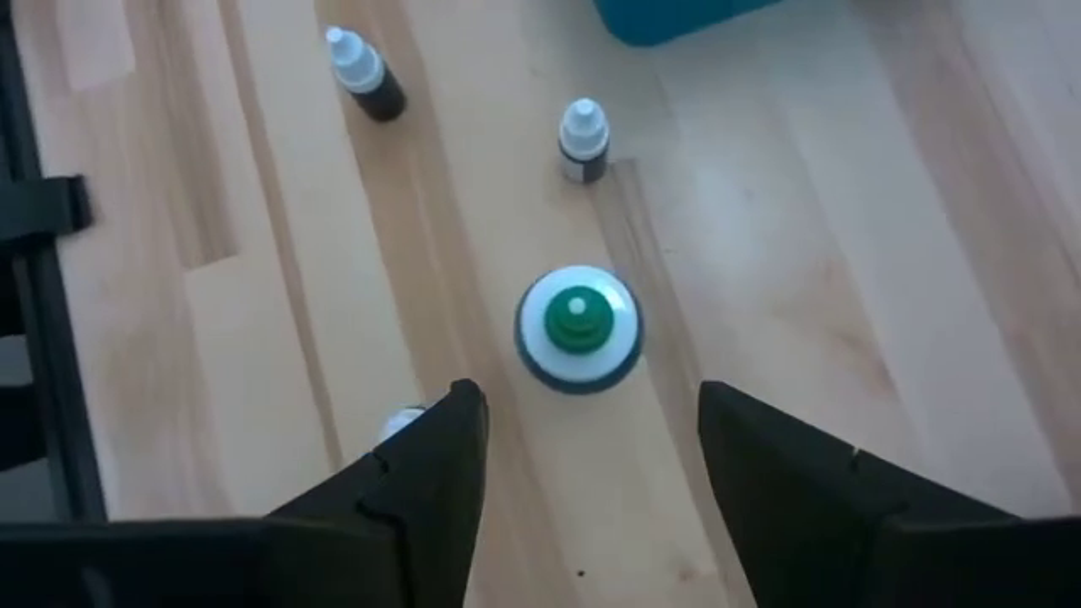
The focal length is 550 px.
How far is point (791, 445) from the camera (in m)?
0.08
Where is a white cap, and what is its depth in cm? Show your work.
Position in the image: (355, 58)
Endpoints: (337, 74), (367, 44)
Apparent span = sqrt((367 - 337)^2 + (74 - 44)^2) = 42 px
Actual span ≈ 1.6 cm
Distance = focal length * actual span / apparent span = 550 * 1.6 / 42 = 21.0 cm
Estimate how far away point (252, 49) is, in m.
0.25
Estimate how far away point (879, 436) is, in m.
0.21
